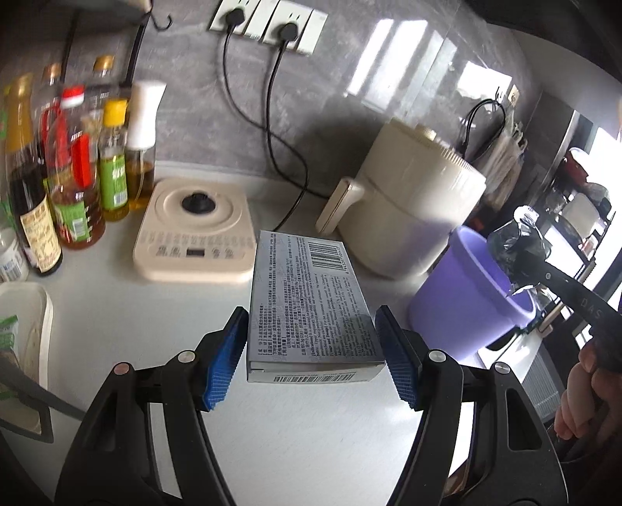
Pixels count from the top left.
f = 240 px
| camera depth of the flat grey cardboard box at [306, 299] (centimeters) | 11.9 |
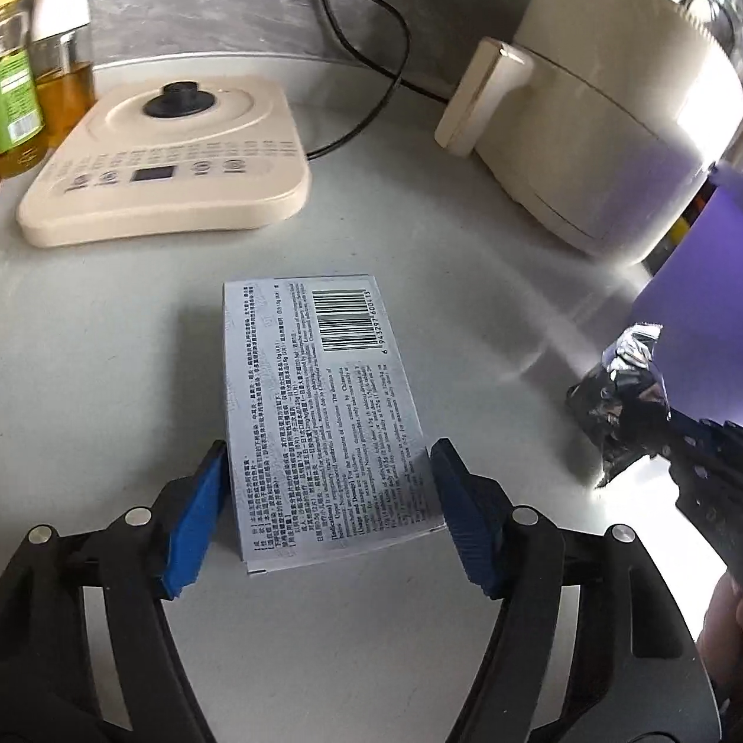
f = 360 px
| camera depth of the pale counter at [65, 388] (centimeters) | 12.2 |
